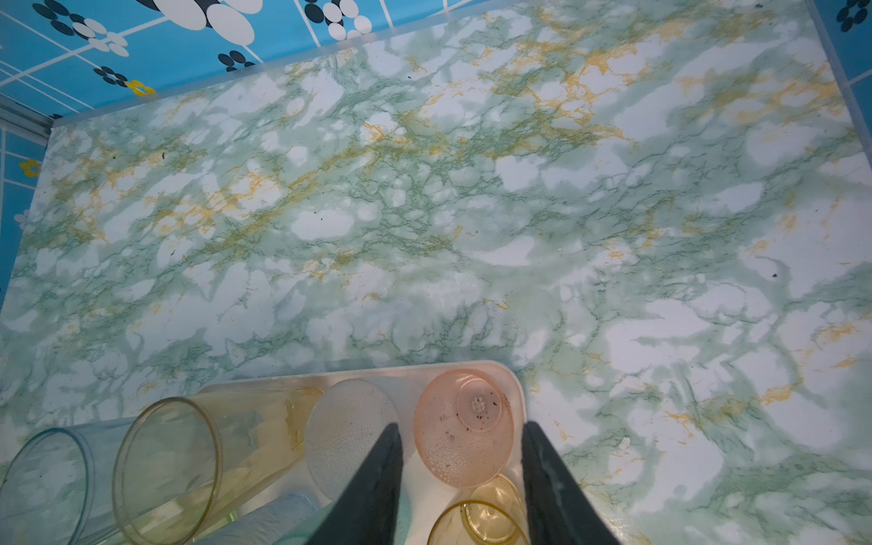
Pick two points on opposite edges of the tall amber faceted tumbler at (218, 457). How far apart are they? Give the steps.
True size ~ 8.1 cm
Opposite edges: (176, 397), (248, 499)
Apparent size = sqrt((248 - 176)**2 + (499 - 397)**2) = 125 px
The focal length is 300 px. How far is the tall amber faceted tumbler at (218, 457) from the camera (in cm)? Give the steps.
Depth = focal length * true size / apparent size = 300 * 8.1 / 125 = 19.4 cm
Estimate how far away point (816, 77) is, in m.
0.296
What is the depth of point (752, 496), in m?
0.240
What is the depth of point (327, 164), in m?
0.396
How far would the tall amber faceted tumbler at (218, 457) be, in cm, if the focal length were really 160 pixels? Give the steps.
Depth = focal length * true size / apparent size = 160 * 8.1 / 125 = 10.4 cm
